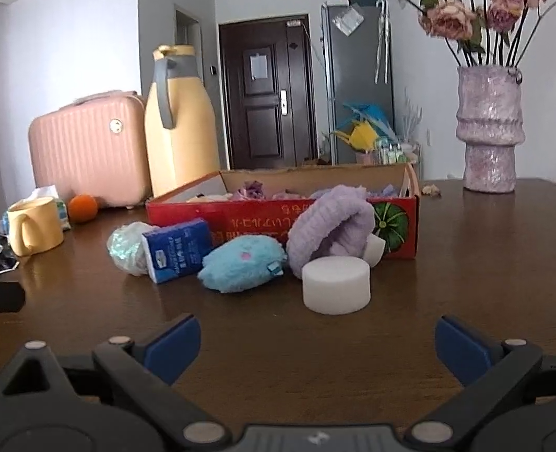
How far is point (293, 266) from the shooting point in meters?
0.366

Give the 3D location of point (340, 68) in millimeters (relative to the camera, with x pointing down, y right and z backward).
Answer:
(-1294, 492, -2974)

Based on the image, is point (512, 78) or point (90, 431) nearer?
point (90, 431)

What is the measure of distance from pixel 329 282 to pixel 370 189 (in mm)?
327

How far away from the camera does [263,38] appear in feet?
14.810

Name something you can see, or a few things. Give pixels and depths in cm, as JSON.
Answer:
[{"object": "desk", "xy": [501, 268], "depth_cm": 34.4}, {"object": "white round sponge", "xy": [335, 277], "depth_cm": 30.4}, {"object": "blue plush toy", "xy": [244, 262], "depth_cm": 35.2}, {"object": "red cardboard box", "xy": [266, 218], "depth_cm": 42.1}, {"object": "blue tissue pack", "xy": [177, 249], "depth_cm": 40.4}]

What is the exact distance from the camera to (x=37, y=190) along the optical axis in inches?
26.21

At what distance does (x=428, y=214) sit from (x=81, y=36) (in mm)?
3211

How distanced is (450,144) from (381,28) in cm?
176.1

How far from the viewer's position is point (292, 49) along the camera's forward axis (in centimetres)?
450.8

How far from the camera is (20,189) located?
3.151 meters

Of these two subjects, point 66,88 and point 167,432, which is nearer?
point 167,432

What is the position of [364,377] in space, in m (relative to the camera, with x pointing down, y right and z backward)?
(0.096, 0.053, -0.229)

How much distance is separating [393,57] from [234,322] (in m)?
2.994

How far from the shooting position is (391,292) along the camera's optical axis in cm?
33.3

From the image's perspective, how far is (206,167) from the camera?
27.38 inches

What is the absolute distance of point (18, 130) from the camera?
2976 mm

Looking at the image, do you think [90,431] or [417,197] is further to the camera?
[417,197]
